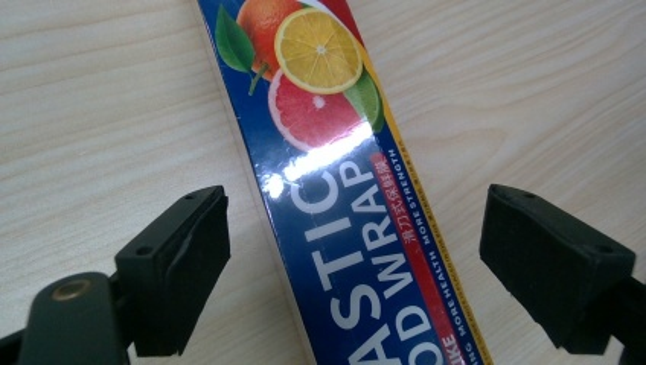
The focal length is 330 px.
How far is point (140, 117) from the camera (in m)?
0.144
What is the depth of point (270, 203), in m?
0.095
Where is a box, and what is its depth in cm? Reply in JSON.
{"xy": [343, 189], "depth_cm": 9.8}
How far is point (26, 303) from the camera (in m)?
0.122
